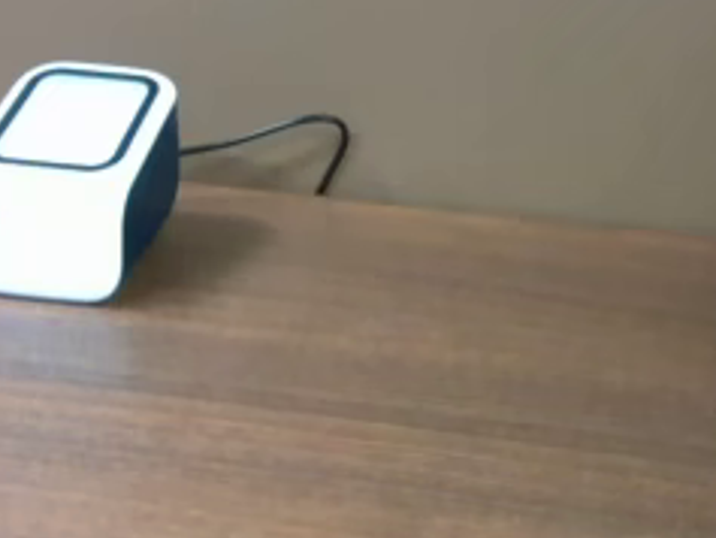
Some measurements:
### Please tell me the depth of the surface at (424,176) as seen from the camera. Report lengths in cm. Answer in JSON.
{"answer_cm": 63.4}

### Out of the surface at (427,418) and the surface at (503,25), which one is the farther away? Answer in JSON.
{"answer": "surface at (503,25)"}

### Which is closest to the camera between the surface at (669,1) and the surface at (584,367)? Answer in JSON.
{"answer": "surface at (584,367)"}

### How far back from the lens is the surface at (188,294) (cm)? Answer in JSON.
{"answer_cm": 52.7}

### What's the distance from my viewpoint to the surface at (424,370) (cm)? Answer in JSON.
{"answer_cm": 46.7}

